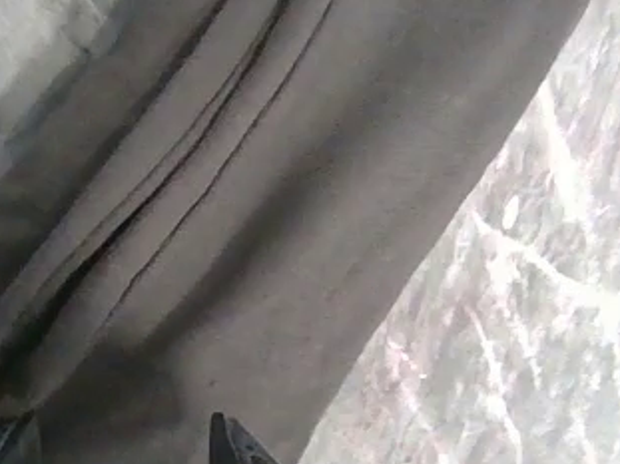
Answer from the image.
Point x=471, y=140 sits 20 cm from the camera.
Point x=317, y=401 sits 19 cm from the camera.
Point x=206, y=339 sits 16 cm from the camera.
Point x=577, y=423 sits 29 cm from the camera.
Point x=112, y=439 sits 15 cm from the camera.
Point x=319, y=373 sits 18 cm from the camera.
